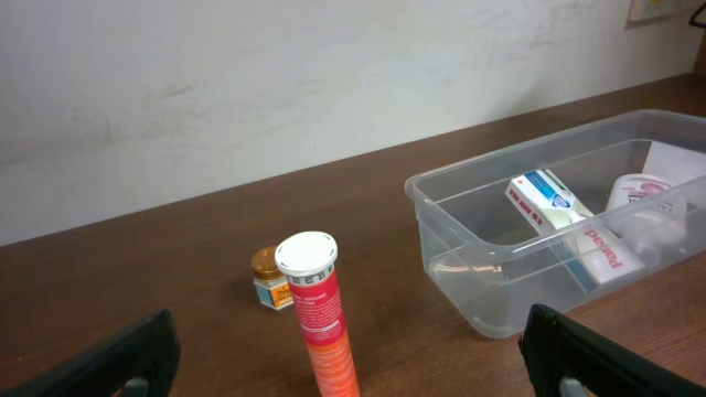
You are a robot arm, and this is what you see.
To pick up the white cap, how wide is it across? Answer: I'd say 0.033 m.
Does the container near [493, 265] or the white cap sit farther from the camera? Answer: The container is the farther one.
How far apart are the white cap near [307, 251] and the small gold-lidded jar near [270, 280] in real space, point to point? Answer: Best guess: 0.164 m.
